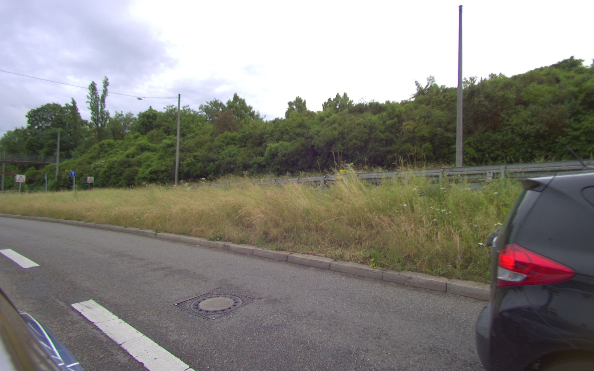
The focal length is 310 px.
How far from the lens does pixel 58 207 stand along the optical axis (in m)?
15.3

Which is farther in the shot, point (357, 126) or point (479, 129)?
point (357, 126)

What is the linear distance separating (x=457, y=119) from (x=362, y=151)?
7.20 meters

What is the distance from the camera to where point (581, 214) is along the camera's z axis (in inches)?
64.1

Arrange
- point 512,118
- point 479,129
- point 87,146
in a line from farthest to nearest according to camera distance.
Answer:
point 87,146 > point 479,129 > point 512,118

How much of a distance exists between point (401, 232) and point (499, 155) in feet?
63.4

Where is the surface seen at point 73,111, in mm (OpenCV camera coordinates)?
(-52378, -16925, 73814)

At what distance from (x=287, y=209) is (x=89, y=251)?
4.96 metres

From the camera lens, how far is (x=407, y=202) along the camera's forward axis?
252 inches

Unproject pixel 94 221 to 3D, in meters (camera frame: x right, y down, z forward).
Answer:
(-8.35, 1.53, 13.00)

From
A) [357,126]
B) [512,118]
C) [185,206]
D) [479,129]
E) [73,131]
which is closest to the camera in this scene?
[185,206]

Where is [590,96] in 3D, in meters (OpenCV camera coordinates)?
(16.88, -4.84, 17.45)

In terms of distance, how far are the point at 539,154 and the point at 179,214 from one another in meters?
20.2

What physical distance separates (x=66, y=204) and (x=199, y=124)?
127ft

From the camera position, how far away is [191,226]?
9238 mm

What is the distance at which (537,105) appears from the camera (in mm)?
19383

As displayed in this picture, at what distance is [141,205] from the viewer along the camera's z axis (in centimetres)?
1251

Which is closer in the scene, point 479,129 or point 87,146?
point 479,129

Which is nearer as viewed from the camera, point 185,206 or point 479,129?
point 185,206

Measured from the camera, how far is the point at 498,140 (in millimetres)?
19578

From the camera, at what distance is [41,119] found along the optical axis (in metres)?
79.3

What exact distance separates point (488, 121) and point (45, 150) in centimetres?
8596

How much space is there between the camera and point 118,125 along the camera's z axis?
7848cm
